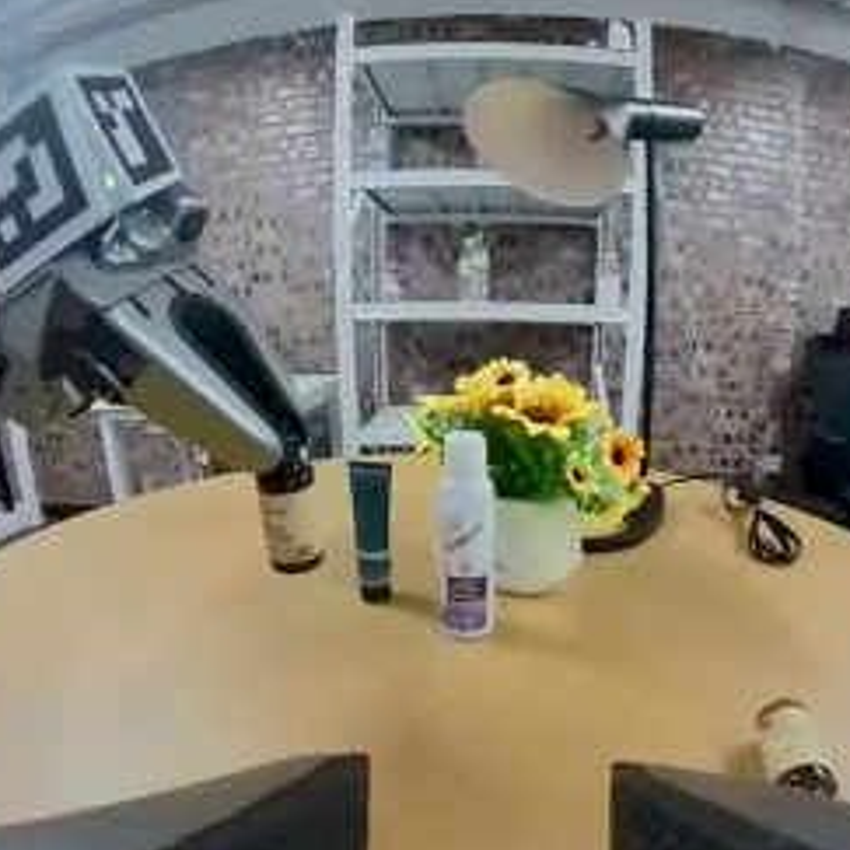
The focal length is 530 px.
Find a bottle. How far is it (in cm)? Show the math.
Pixel: (466, 498)
Edge pixels: (466, 431), (466, 638)
Apparent span = 638 - 431 = 207 px
Physical span ~ 14.1 cm
Distance = focal length * physical span / apparent span = 530 * 14.1 / 207 = 36.1 cm
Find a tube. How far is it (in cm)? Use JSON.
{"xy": [365, 473], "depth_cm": 38.1}
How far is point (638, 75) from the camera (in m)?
1.394
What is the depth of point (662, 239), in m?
2.141
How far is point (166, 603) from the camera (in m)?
0.391
